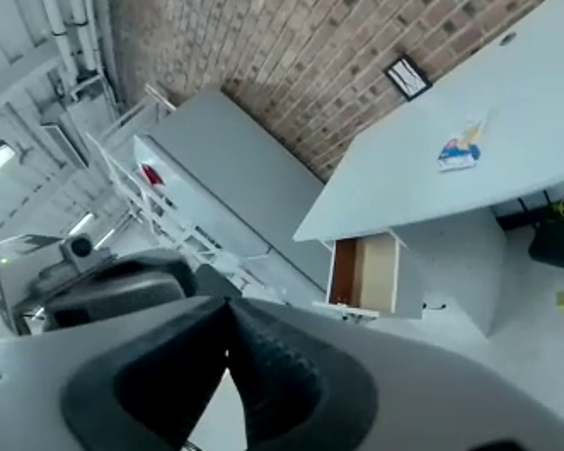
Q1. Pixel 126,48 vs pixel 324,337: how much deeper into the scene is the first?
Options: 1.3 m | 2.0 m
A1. 1.3 m

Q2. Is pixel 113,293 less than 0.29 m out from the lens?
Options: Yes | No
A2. Yes

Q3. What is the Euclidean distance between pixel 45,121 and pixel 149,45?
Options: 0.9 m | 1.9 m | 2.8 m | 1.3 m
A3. 1.3 m

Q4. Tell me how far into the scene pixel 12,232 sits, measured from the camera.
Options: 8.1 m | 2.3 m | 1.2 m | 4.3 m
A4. 2.3 m

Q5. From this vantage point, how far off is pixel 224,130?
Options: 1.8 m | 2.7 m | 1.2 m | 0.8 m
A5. 1.2 m

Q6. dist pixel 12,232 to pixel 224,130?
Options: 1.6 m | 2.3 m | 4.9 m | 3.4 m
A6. 3.4 m

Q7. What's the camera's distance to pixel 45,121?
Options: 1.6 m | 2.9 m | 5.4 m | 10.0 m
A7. 1.6 m

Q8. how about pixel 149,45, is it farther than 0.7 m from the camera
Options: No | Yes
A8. Yes

